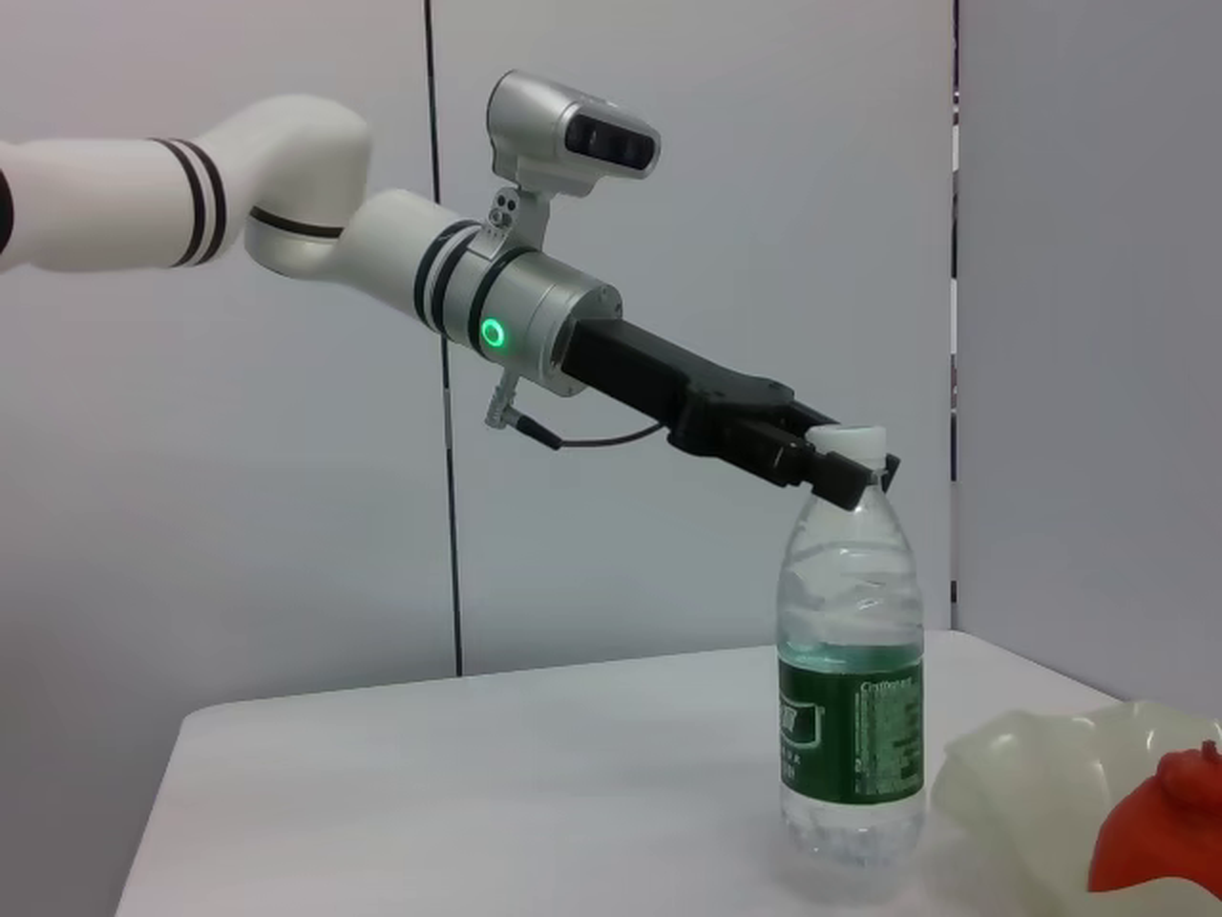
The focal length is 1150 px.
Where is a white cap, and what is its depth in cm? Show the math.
Pixel: (863, 444)
Edges: (811, 445), (884, 448)
Span in pixels = √((884 - 811)² + (448 - 445)²) = 73 px
Real span ≈ 3.0 cm
Distance = focal length · real span / span in pixels = 1150 · 3.0 / 73 = 47.3 cm
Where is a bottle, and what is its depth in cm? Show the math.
Pixel: (850, 616)
Edges: (850, 428), (850, 866)
Span in pixels = 866 - 428 = 438 px
Real span ≈ 18.0 cm
Distance = focal length · real span / span in pixels = 1150 · 18.0 / 438 = 47.3 cm
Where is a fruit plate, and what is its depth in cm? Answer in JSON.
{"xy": [1033, 782], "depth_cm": 54.2}
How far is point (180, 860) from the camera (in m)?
0.559
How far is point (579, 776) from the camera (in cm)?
65.2
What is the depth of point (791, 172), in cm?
88.5
